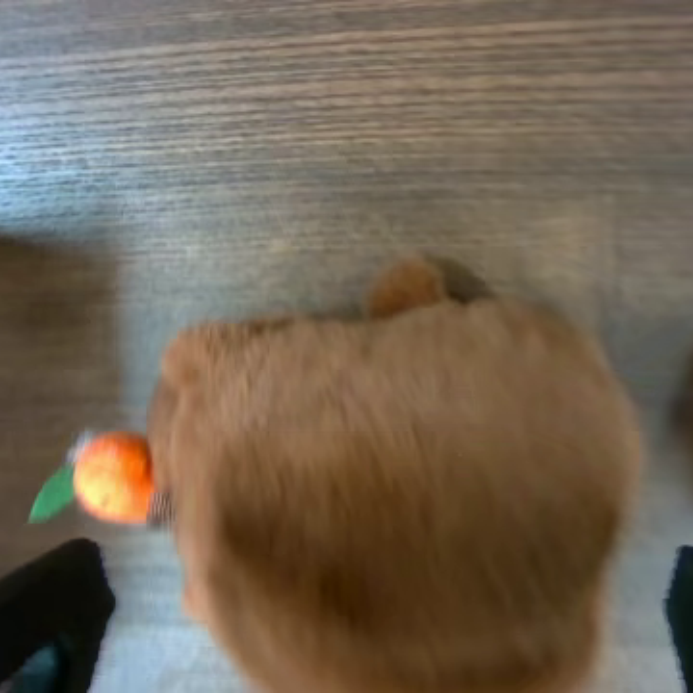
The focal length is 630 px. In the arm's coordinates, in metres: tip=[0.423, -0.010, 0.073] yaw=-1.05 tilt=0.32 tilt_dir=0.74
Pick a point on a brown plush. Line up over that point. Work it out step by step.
Brown plush: at (326, 464)
Spot straight below the gripper: (394, 518)
Error right in the image ≈ -0.013 m
Error up in the image ≈ 0.009 m
Image right, in the arm's axes = (cos(yaw), sin(yaw)) = (cos(-1.05), sin(-1.05)) = (0.498, -0.867)
Image up, in the arm's axes = (-sin(yaw), cos(yaw)) = (0.867, 0.498)
Move = error right × image right + error up × image up = -0.013 × (0.498, -0.867) + 0.009 × (0.867, 0.498) = (0.001, 0.016) m
Goal = tip + move = (0.423, -0.010) + (0.001, 0.016) = (0.424, 0.006) m
Distance to move = √(0.001² + 0.016²) = 0.016 m
Lined up before the move (within 0.02 m)? 0.016 < 0.02, so yes
